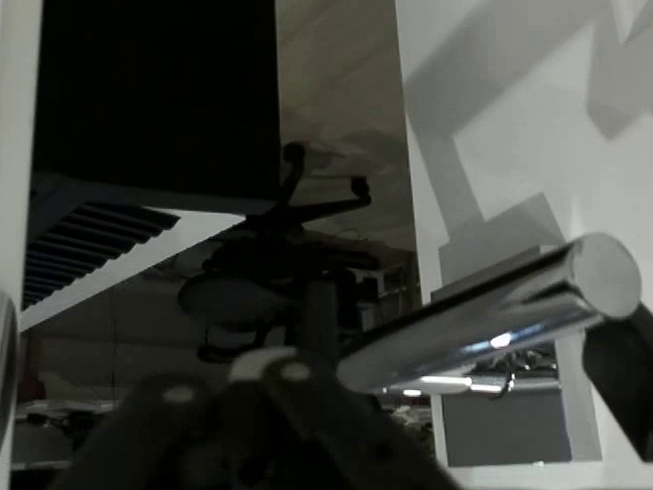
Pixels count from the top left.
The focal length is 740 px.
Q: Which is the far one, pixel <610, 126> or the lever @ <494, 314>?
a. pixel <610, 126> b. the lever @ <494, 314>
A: a
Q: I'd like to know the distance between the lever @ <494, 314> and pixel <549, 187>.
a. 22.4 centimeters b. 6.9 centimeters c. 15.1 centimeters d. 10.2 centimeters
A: d
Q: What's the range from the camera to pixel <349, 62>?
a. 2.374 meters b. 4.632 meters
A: a
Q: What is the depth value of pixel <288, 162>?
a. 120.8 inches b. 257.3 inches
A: a
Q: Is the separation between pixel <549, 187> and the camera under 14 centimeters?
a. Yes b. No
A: b
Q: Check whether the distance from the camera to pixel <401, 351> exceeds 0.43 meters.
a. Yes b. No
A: b
